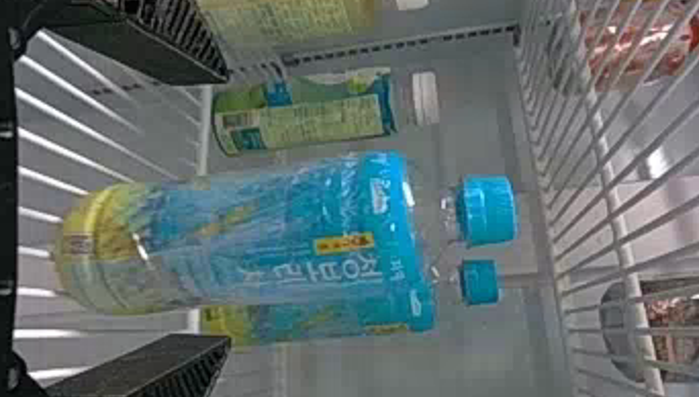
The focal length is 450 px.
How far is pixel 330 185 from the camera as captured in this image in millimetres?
190

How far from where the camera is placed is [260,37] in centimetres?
24.6

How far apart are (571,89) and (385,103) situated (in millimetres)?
139

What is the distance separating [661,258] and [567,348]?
0.753ft

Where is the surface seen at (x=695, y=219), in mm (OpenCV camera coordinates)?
(342, 21, 405)

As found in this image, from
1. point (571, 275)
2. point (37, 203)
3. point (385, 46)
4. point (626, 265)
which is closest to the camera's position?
point (626, 265)

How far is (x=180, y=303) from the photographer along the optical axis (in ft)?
0.707

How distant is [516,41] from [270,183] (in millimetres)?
398

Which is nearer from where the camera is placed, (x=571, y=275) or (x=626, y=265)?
(x=626, y=265)

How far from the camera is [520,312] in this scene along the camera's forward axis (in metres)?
0.441

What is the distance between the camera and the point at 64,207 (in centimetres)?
61.6

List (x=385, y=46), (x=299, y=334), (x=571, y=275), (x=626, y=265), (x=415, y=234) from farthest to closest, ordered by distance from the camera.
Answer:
(x=385, y=46), (x=571, y=275), (x=299, y=334), (x=626, y=265), (x=415, y=234)

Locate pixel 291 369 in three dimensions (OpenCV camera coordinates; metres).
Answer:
(-0.061, 0.182, 0.476)

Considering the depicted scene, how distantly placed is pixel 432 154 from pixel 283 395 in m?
0.301

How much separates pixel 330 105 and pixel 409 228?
183 mm

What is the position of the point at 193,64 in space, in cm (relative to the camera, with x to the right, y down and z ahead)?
(-5.6, -4.9, 16.7)

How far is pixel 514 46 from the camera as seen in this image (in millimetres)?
493

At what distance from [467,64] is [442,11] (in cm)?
7.4

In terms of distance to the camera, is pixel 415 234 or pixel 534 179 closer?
pixel 415 234

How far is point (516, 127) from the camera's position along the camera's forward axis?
0.490 meters

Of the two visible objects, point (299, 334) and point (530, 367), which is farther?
point (530, 367)

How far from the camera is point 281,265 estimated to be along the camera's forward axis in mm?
191

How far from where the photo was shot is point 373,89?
33.5cm
